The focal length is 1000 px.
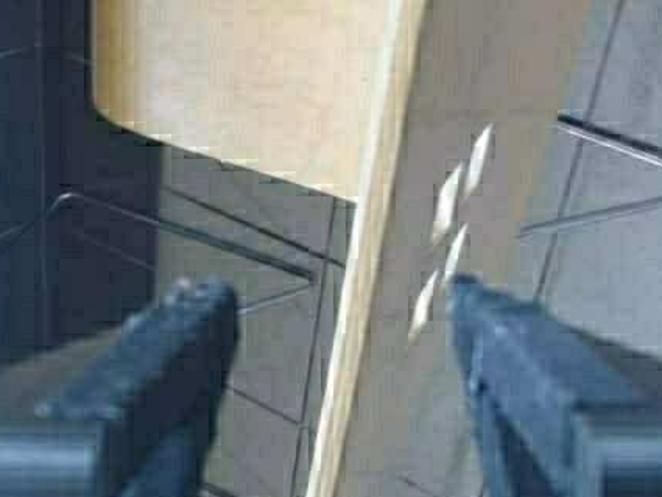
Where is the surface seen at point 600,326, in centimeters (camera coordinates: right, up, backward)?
(30.2, -8.8, -110.9)

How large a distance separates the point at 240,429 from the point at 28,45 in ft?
2.028

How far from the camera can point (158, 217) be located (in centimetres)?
134.7

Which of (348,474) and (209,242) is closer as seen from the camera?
(348,474)

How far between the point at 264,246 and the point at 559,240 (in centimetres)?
38.3

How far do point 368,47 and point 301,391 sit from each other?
76.6cm

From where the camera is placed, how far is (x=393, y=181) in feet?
0.738

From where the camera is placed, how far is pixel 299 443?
4.733 ft

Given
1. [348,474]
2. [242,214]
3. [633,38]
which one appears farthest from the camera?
[242,214]

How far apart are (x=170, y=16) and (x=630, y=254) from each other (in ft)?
1.837

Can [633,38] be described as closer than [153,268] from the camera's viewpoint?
Yes

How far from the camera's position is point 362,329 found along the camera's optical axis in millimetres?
242

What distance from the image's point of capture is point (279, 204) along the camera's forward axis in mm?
1237

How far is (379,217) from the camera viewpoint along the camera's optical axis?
0.228 meters

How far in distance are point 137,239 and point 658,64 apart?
2.417 feet

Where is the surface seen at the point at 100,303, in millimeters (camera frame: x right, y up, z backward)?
(-335, -80, -1473)

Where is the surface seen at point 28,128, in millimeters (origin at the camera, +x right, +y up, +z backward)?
(-390, 155, -1309)

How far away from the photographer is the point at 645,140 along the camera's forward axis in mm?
1006

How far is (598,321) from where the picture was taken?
111.0cm

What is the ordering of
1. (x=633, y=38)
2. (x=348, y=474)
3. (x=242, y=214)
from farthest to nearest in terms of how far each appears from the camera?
1. (x=242, y=214)
2. (x=633, y=38)
3. (x=348, y=474)

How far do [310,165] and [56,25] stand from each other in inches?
25.38

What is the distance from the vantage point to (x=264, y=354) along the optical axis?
1.388 meters

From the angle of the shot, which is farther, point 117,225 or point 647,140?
point 117,225
